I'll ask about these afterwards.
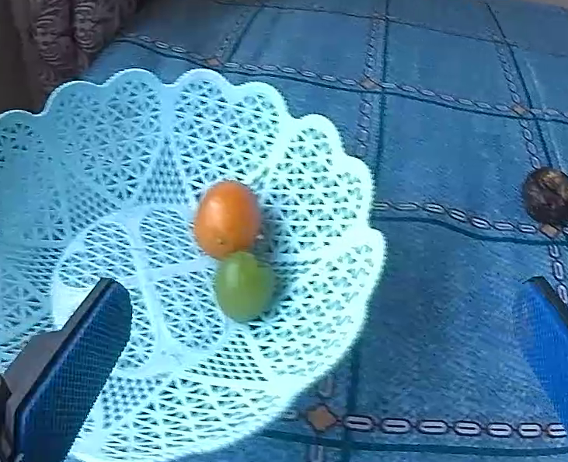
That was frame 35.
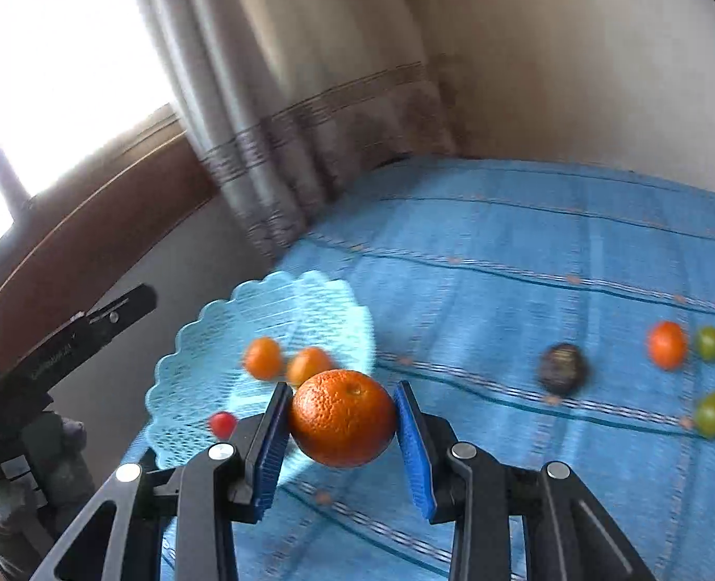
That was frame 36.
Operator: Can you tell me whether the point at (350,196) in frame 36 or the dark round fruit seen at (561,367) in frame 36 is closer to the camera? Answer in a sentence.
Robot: It's the dark round fruit seen at (561,367) in frame 36.
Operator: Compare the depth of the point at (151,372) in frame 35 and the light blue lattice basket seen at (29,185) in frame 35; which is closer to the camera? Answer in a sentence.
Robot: The point at (151,372) in frame 35 is in front.
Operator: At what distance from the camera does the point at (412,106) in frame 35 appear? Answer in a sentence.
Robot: Its depth is about 33.7 centimeters.
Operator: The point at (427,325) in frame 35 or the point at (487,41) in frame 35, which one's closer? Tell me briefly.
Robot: Should be the point at (427,325) in frame 35.
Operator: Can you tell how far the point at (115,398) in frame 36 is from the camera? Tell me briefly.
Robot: Somewhere near 33.8 centimeters.
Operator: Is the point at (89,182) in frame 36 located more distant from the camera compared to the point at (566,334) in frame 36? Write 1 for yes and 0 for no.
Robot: 1
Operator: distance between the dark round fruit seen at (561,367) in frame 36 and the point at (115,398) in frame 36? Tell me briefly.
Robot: About 51.3 centimeters, straight-line.
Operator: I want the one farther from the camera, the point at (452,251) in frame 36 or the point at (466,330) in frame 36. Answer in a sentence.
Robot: The farther one is the point at (452,251) in frame 36.
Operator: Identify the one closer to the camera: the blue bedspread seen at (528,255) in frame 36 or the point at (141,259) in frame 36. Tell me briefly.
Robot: Going with the blue bedspread seen at (528,255) in frame 36.
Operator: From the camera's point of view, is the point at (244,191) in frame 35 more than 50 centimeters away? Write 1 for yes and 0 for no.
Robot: 0
